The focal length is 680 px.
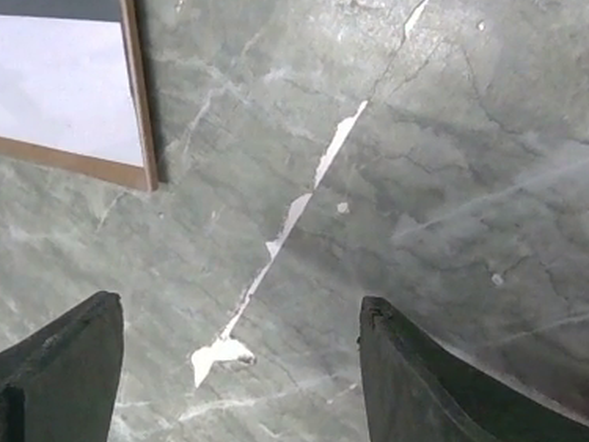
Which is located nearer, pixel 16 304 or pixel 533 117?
pixel 533 117

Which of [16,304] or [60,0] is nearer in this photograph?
[60,0]

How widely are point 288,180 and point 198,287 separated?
5.1 cm

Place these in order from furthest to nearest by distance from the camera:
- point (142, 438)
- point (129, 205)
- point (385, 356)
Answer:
point (142, 438) → point (129, 205) → point (385, 356)

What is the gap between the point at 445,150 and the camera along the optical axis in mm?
134

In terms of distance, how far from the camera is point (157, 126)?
17.5 centimetres

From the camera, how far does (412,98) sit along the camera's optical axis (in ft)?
0.436

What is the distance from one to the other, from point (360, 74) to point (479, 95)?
0.080ft

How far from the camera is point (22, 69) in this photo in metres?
0.189

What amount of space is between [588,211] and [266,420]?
0.378 feet

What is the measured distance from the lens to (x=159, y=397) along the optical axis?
22.8cm

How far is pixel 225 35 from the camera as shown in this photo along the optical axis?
0.151 meters

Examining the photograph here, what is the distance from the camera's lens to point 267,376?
0.628 feet

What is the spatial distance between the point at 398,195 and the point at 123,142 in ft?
0.252

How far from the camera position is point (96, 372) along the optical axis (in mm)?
121

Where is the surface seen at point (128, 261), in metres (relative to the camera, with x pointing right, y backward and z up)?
(-0.051, -0.206, -0.012)

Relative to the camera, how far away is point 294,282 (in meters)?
0.171

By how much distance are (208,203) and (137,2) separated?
0.171 feet

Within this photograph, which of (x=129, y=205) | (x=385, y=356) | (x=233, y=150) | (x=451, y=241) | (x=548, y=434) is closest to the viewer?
(x=548, y=434)

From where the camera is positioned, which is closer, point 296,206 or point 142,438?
point 296,206

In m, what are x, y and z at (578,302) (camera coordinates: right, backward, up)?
(0.054, -0.132, -0.016)

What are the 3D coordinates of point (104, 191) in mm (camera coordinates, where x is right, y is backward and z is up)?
(-56, -197, 9)

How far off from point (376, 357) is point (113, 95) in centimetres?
9.7
